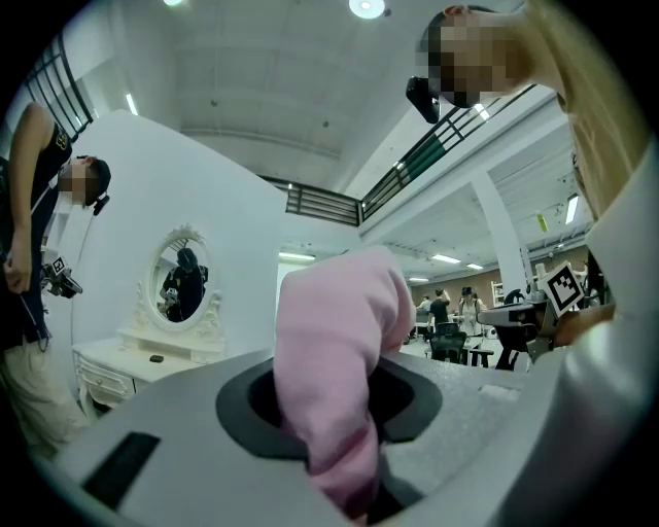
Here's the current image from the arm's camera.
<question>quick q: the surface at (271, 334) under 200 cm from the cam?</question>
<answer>Yes</answer>
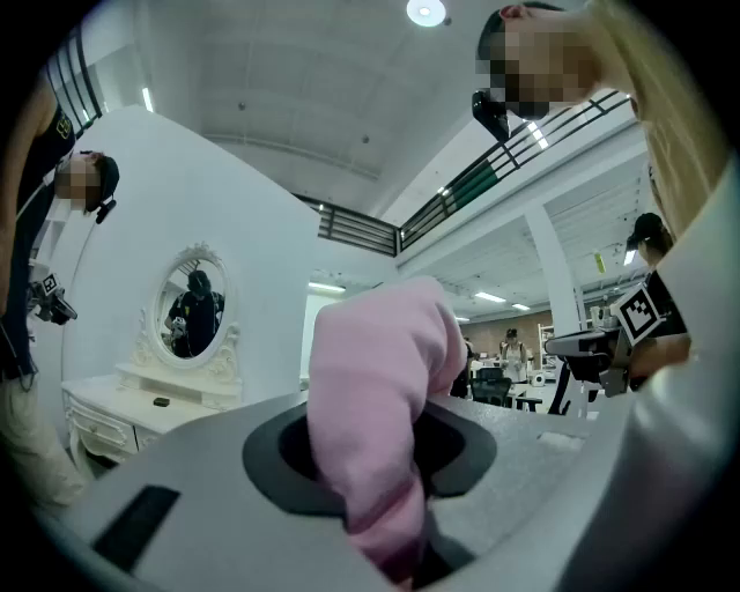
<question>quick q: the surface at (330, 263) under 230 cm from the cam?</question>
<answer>No</answer>
